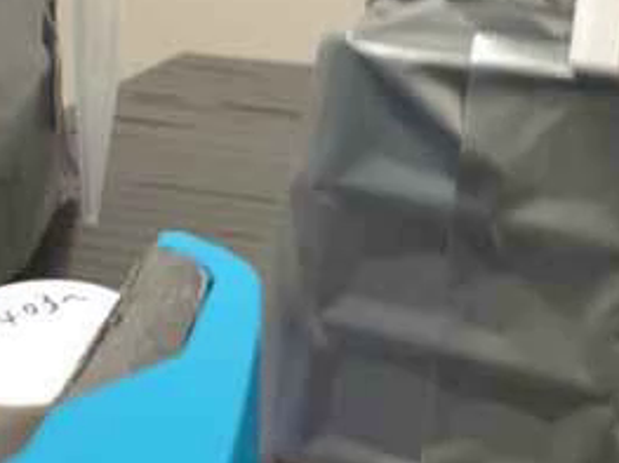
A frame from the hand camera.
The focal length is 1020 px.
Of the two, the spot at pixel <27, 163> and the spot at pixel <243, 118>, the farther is the spot at pixel <243, 118>.
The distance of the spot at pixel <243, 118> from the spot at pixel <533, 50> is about 391 millimetres.
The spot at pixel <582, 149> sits 218 millimetres from the camera.
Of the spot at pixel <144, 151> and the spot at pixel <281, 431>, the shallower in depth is the spot at pixel <281, 431>.
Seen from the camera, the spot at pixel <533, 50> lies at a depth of 217 millimetres.
